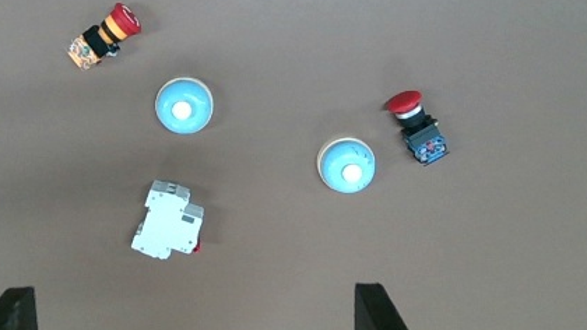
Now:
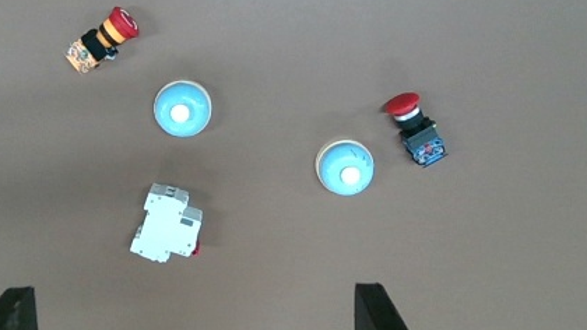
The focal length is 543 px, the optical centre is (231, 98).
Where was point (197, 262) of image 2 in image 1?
[198, 259]
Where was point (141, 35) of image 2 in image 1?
[143, 32]
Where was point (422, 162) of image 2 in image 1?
[424, 160]
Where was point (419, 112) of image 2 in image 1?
[421, 110]
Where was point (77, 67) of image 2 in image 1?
[79, 64]
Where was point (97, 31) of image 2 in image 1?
[98, 27]
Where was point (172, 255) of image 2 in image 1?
[173, 252]
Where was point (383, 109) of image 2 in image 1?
[385, 107]
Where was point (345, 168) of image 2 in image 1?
[347, 166]
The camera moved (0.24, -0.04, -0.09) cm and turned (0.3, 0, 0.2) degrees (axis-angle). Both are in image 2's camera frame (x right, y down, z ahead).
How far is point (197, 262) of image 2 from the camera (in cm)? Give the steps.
Same point in image 1: (198, 259)
Lens distortion: small
With the camera's turn undone = (198, 259) rotated by (-0.3, 0, -0.2) degrees = (199, 262)
Shift in x = 199 - 197 = 2 px, too small to triangulate
Depth by eye ≈ 64.4 cm
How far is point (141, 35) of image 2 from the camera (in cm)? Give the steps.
Same point in image 1: (143, 32)
Lens distortion: small
With the camera's turn undone = (143, 32) rotated by (-0.3, 0, -0.2) degrees = (143, 35)
Shift in x = 143 - 141 = 2 px, too small to triangulate
Depth by eye ≈ 59.8 cm
